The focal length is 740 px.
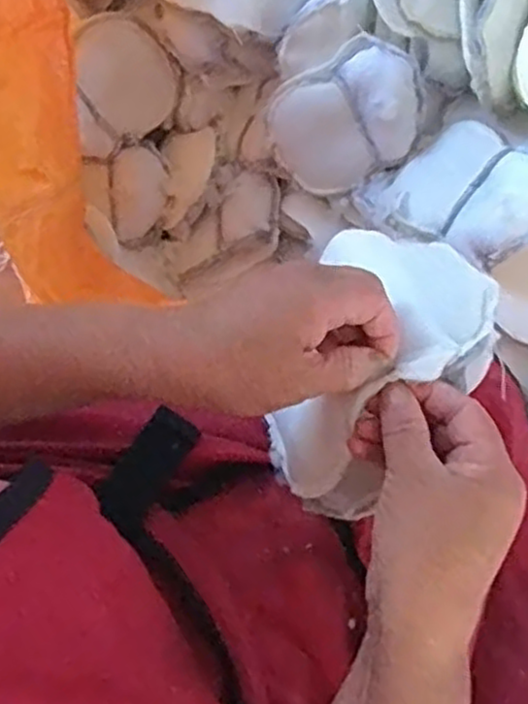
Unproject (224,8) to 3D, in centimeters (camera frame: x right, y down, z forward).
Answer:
(-4.1, -35.8, 72.9)

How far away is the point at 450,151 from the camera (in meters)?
0.74

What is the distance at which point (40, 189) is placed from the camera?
653 millimetres

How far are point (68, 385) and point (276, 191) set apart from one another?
556 mm

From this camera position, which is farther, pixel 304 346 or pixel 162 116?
pixel 162 116

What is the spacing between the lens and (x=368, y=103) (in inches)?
28.95

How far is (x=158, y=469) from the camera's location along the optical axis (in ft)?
1.50

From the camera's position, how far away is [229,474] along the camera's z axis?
483 mm

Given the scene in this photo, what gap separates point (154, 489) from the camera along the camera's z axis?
0.45 metres

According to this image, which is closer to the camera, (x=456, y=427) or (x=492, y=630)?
(x=456, y=427)

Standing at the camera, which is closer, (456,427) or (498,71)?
(456,427)

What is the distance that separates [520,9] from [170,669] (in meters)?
0.66

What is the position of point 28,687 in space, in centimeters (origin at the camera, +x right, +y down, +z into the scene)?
(-7.3, 10.2, 24.3)

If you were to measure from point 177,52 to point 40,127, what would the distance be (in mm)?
234

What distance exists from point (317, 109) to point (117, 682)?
616mm

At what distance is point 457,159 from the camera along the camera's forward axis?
2.397 feet

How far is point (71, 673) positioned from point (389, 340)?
214 mm

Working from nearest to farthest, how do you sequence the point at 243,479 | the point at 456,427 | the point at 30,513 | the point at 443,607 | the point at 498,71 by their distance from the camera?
1. the point at 30,513
2. the point at 443,607
3. the point at 456,427
4. the point at 243,479
5. the point at 498,71

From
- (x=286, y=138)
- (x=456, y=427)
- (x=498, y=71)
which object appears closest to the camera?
(x=456, y=427)

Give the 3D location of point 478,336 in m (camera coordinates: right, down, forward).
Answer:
(0.115, -0.010, 0.401)

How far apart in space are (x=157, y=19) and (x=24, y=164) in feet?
0.86

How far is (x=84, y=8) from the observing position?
80.0cm

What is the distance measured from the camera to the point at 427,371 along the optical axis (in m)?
0.39
